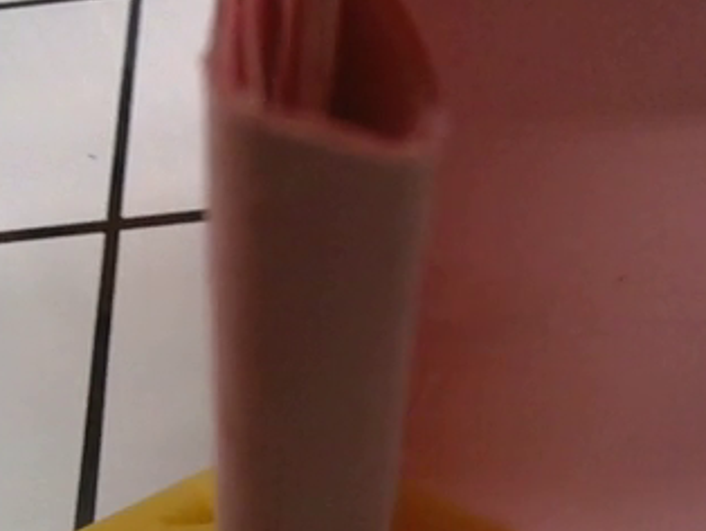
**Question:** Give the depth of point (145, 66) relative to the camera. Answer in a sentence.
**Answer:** The range from the camera to point (145, 66) is 9.7 inches.

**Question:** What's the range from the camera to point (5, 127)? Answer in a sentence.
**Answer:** In this image, the depth of point (5, 127) is roughly 9.2 inches.

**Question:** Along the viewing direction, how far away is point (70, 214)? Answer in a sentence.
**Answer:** Point (70, 214) has a depth from the camera of 8.3 inches.

